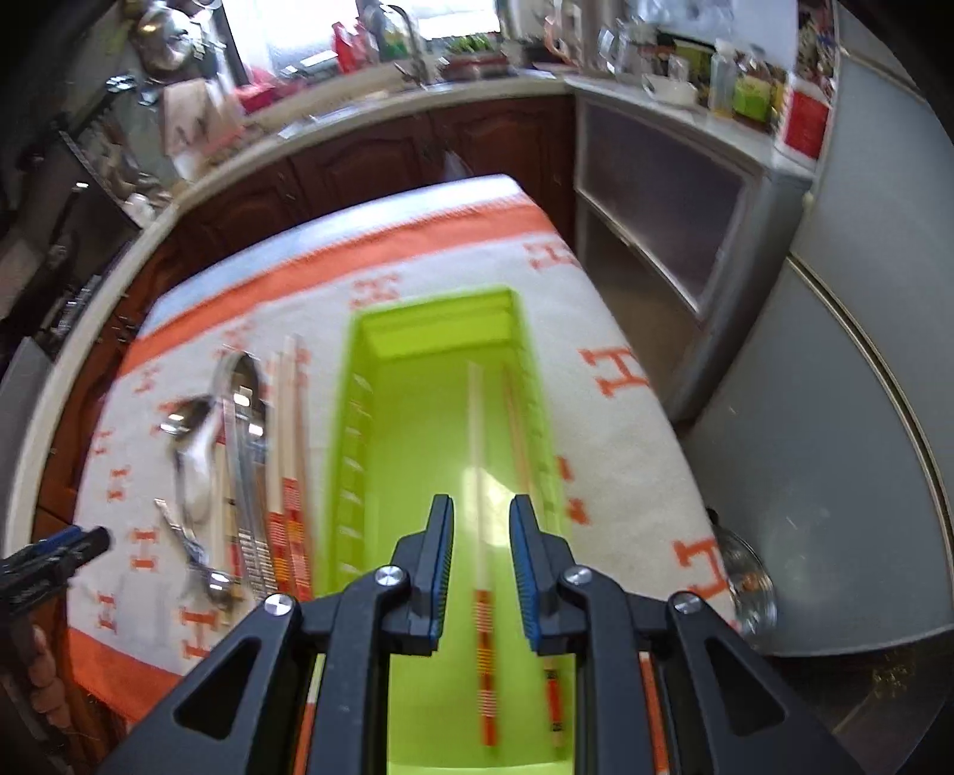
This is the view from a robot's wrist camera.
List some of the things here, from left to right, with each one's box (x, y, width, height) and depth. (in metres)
1. metal spoon: [154, 498, 83, 112], 0.190 m
2. metal spoon: [160, 395, 52, 139], 0.275 m
3. wooden chopstick: [207, 428, 23, 141], 0.206 m
4. wooden chopstick: [265, 352, 28, 242], 0.201 m
5. wooden chopstick: [279, 335, 34, 267], 0.254 m
6. wooden chopstick: [295, 336, 22, 261], 0.194 m
7. green plastic tray: [315, 289, 258, 486], 0.234 m
8. wooden chopstick: [467, 362, 30, 384], 0.175 m
9. wooden chopstick: [503, 365, 62, 383], 0.143 m

